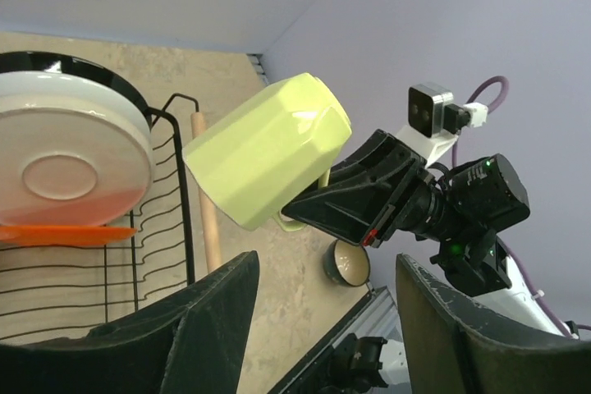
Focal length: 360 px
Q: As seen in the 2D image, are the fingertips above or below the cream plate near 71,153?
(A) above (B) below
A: (B)
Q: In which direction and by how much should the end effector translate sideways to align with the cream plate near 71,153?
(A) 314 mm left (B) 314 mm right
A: (A)
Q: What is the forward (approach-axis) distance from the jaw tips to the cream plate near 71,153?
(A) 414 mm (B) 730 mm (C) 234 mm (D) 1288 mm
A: (C)
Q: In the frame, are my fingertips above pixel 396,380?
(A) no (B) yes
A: (B)
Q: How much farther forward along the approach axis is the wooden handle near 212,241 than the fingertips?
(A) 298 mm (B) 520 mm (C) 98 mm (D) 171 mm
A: (D)
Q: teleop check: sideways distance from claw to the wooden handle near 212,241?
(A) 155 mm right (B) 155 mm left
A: (B)
